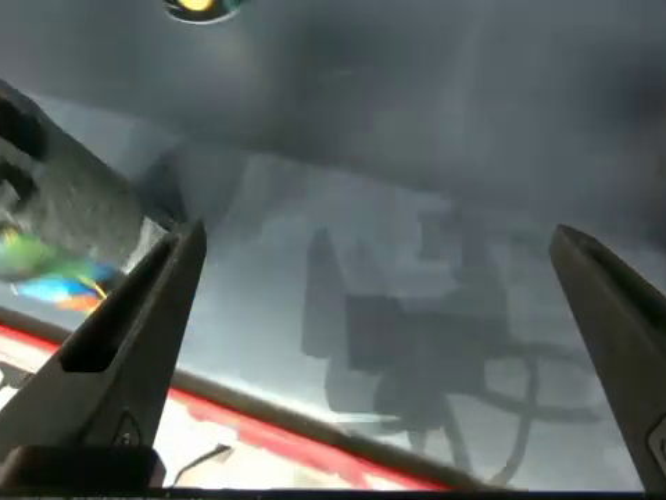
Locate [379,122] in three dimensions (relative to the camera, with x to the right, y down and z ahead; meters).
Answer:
(0.027, -0.074, 0.262)

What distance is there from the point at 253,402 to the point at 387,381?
0.067 meters

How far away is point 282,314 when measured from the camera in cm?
23.4

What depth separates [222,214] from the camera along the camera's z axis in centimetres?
25.8

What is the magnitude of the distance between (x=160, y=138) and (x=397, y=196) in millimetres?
152

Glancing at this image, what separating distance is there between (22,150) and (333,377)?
0.155m

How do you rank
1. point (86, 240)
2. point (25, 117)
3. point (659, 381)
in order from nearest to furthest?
point (659, 381) → point (25, 117) → point (86, 240)

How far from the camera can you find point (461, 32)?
273 mm

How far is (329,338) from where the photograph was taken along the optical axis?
0.744ft

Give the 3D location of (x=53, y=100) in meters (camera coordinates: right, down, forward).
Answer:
(-0.190, -0.101, 0.310)

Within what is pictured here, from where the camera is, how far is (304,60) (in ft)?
0.929

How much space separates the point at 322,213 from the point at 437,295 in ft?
0.250

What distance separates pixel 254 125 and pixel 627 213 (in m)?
0.212

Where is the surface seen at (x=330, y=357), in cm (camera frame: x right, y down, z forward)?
(-0.1, 5.3, 22.4)

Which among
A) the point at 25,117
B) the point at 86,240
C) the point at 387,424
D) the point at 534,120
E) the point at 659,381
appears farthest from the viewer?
the point at 534,120

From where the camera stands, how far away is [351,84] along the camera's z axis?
0.273m

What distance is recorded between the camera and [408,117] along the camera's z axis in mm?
260

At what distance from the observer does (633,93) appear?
0.805ft

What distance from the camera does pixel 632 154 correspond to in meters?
0.235

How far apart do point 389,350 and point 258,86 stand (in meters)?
0.179

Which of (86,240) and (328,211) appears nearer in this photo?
(86,240)

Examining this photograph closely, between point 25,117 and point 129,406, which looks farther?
point 25,117
